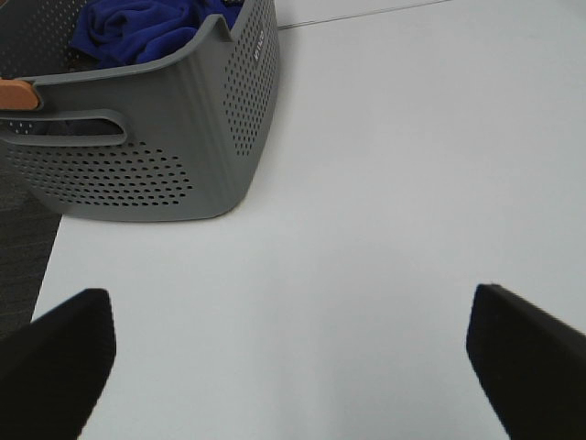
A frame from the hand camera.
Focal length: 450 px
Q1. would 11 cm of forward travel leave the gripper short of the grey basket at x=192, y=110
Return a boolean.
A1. True

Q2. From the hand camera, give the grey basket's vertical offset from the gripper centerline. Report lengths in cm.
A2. In the gripper's own frame, the grey basket's up/down displacement from the approach line is 1.1 cm up.

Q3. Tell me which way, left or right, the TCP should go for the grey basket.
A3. With the gripper as reference, the grey basket sits to the left.

